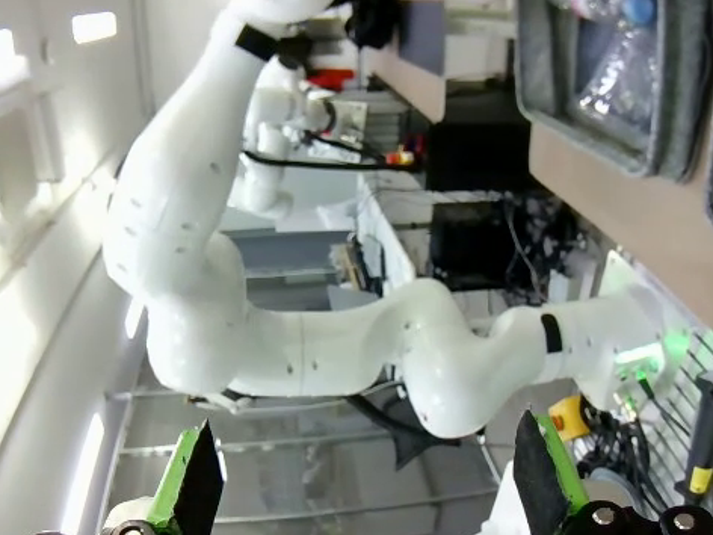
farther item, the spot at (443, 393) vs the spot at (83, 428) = The spot at (83, 428)
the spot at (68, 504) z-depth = 2.57 m
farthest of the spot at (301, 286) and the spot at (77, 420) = The spot at (301, 286)
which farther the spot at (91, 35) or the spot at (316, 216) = The spot at (91, 35)
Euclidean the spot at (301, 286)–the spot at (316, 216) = 2.43 m
